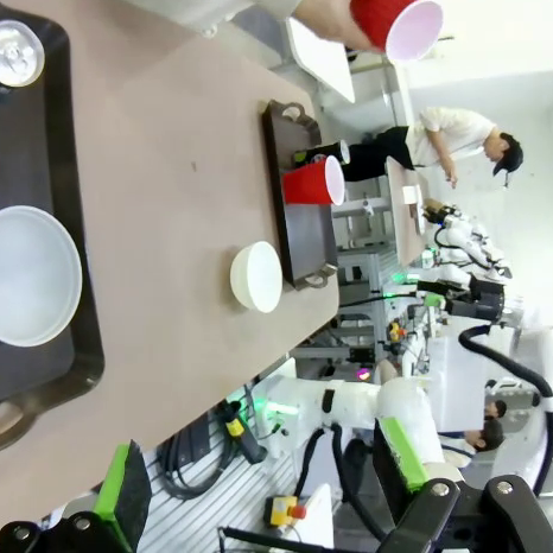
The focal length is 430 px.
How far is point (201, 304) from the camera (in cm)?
63.8
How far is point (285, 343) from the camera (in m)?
0.878
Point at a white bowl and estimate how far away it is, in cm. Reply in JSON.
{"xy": [20, 265], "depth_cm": 36.1}
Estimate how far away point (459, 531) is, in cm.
8.3
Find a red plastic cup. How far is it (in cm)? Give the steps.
Location: (316, 184)
Endpoints: (313, 163), (313, 203)
Span in the image = 203 - 163 = 40 px
Physical span ≈ 7.9 cm
Distance = focal length * physical span / span in the image = 430 * 7.9 / 40 = 84.9 cm
